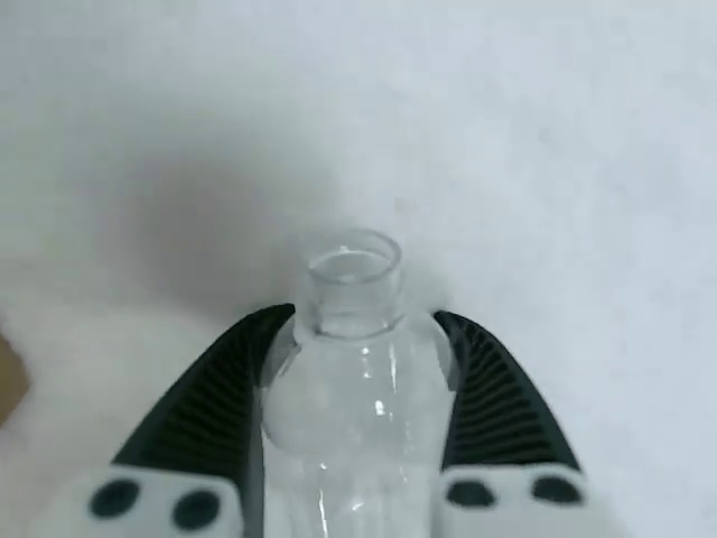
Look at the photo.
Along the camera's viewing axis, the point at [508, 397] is 4.0 inches out.
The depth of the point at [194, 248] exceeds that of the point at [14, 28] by 1.0 inches.
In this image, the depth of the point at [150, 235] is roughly 4.7 inches.
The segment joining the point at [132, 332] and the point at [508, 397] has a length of 3.9 inches.
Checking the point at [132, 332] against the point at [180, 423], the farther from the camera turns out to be the point at [132, 332].
